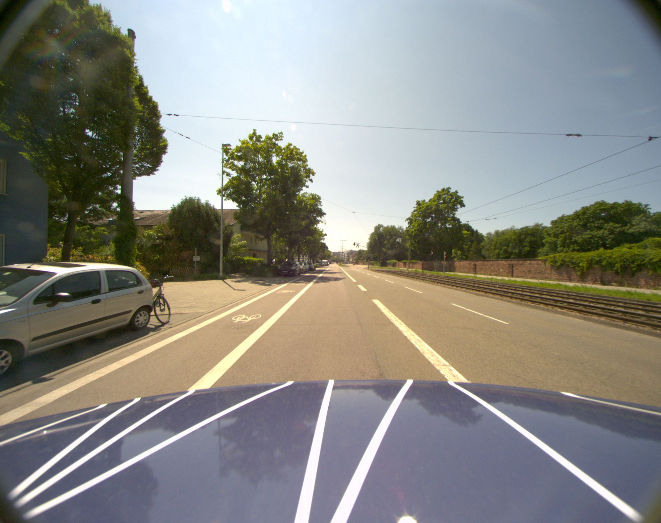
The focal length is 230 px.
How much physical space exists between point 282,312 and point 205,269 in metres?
13.8

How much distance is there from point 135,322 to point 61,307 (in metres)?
1.68

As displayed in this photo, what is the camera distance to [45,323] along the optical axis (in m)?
3.54

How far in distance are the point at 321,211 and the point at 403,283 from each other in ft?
68.9

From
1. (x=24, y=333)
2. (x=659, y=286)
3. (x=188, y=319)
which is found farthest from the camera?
(x=659, y=286)

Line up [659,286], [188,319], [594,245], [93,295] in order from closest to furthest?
[93,295], [188,319], [659,286], [594,245]

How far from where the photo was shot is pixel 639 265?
1526 centimetres

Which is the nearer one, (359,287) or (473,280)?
(359,287)

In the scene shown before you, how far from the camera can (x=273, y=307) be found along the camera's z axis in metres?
8.74

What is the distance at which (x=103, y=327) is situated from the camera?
4405 mm

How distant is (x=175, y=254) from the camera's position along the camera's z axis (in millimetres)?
20434

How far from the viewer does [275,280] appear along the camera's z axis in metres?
19.6

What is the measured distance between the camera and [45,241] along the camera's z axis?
383 inches

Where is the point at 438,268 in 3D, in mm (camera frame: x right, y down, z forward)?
(21031, 827, 45846)

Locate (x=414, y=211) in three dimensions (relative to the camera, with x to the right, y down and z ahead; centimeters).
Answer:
(1839, -1174, 5143)

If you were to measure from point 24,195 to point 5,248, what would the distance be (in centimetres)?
212

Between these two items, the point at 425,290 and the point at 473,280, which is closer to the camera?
the point at 425,290

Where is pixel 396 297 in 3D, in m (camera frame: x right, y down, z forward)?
(3.25, 1.67, 11.59)

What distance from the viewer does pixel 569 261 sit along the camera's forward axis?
777 inches

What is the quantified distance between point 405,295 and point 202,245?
57.7 feet

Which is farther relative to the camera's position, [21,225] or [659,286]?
[659,286]

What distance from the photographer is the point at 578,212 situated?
189ft

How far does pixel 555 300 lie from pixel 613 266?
938 centimetres
